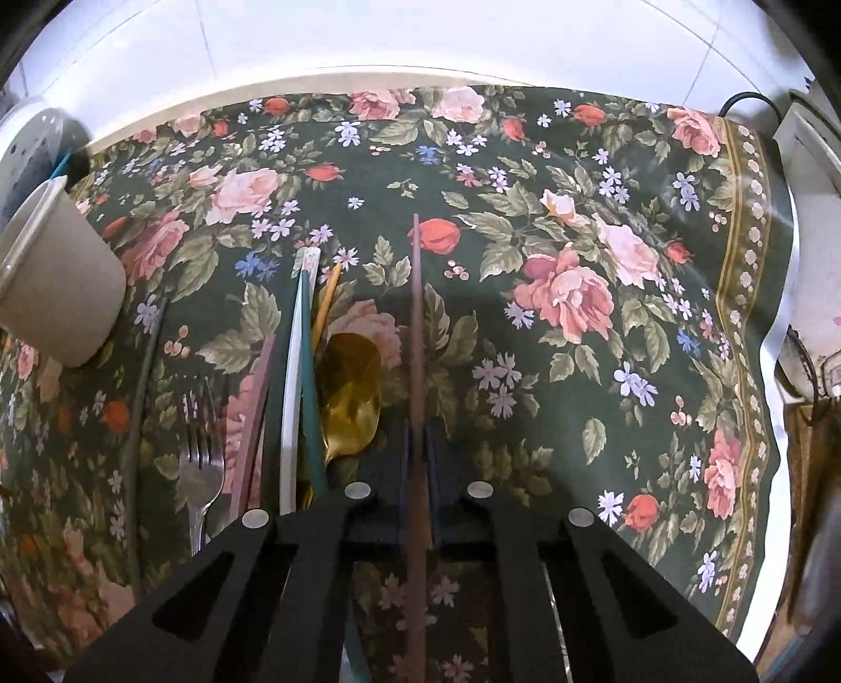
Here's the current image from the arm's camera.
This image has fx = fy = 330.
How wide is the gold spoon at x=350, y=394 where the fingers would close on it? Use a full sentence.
To fit around the gold spoon at x=350, y=394, the fingers should spread 24 mm.

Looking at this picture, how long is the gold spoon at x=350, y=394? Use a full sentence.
The object referred to as the gold spoon at x=350, y=394 is roughly 49 mm long.

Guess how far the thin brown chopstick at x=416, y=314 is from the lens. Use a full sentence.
In this image, the depth of the thin brown chopstick at x=416, y=314 is roughly 146 mm.

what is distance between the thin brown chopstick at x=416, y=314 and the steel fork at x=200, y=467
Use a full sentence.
The straight-line distance between the thin brown chopstick at x=416, y=314 and the steel fork at x=200, y=467 is 121 mm.

